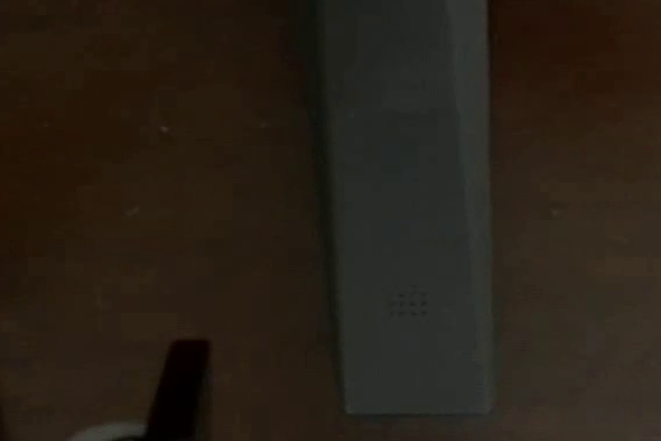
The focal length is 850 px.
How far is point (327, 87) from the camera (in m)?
0.203
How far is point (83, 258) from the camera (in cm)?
27.1
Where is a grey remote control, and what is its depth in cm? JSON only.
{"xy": [404, 161], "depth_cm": 21.0}
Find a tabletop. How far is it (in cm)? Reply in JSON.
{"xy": [107, 151], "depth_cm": 25.1}
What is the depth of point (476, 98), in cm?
20.2
